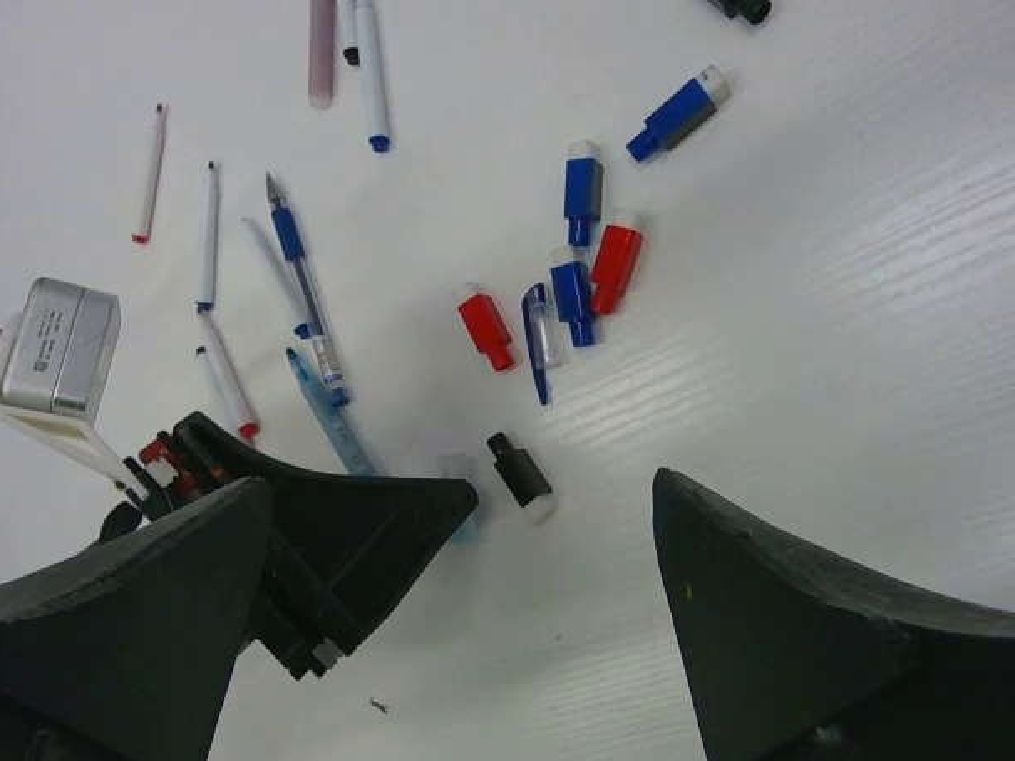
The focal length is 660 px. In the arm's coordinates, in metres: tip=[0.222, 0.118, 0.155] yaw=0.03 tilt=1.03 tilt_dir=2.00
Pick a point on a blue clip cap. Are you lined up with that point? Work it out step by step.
Blue clip cap: pixel (570, 277)
Going straight down, the gripper lands at: (654, 463)
Offset right in the picture ~ -0.027 m
Offset up in the picture ~ 0.074 m
Picture right, in the arm's axes = (cos(yaw), sin(yaw)) = (cos(0.03), sin(0.03)) = (1.000, 0.030)
Picture up, in the arm's axes = (-sin(yaw), cos(yaw)) = (-0.030, 1.000)
Move = offset right * picture right + offset up * picture up = -0.027 * (1.000, 0.030) + 0.074 * (-0.030, 1.000) = (-0.029, 0.073) m
New position = tip + move = (0.222, 0.118) + (-0.029, 0.073) = (0.193, 0.191) m
Length of the move = sqrt((-0.029)**2 + 0.073**2) = 0.079 m
Lined up (within 0.02 m)? 0.079 >= 0.02, so no
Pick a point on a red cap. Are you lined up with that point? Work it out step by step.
Red cap: pixel (484, 322)
Going straight down, the gripper lands at: (654, 463)
Offset right in the picture ~ -0.069 m
Offset up in the picture ~ 0.060 m
Picture right, in the arm's axes = (cos(yaw), sin(yaw)) = (cos(0.03), sin(0.03)) = (1.000, 0.030)
Picture up, in the arm's axes = (-sin(yaw), cos(yaw)) = (-0.030, 1.000)
Move = offset right * picture right + offset up * picture up = -0.069 * (1.000, 0.030) + 0.060 * (-0.030, 1.000) = (-0.071, 0.058) m
New position = tip + move = (0.222, 0.118) + (-0.071, 0.058) = (0.151, 0.176) m
Length of the move = sqrt((-0.071)**2 + 0.058**2) = 0.092 m
Lined up (within 0.02 m)? 0.092 >= 0.02, so no
